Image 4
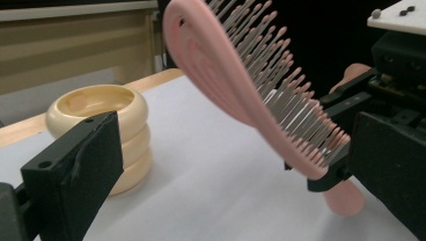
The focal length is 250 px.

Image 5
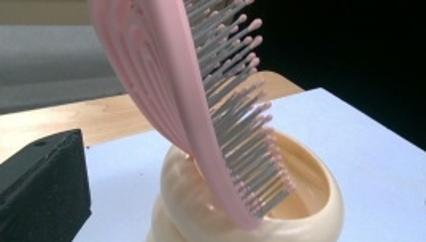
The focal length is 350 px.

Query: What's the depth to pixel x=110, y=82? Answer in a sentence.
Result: The estimated depth of pixel x=110, y=82 from the camera is 177.0 centimeters.
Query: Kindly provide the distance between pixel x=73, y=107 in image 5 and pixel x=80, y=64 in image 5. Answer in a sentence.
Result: The direct distance between pixel x=73, y=107 in image 5 and pixel x=80, y=64 in image 5 works out to 157.0 centimeters.
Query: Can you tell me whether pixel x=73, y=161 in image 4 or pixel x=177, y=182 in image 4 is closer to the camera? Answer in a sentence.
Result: Between pixel x=177, y=182 in image 4 and pixel x=73, y=161 in image 4, the nearer to the camera turns out to be pixel x=73, y=161 in image 4.
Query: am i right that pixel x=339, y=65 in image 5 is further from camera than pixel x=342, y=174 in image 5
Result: Yes.
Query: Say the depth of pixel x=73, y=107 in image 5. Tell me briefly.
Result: Pixel x=73, y=107 in image 5 sits 39.3 centimeters from the camera.
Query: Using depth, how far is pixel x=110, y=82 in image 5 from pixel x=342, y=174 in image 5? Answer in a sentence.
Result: The distance separating pixel x=110, y=82 in image 5 and pixel x=342, y=174 in image 5 is roughly 156.7 centimeters.
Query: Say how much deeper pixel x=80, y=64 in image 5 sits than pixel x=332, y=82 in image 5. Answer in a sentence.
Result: Relative to pixel x=332, y=82 in image 5, pixel x=80, y=64 in image 5 is further back by 59.2 centimeters.
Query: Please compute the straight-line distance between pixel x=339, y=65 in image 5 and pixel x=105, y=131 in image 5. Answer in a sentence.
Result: Measured in 3D, the distance from pixel x=339, y=65 in image 5 to pixel x=105, y=131 in image 5 is 104.1 centimeters.
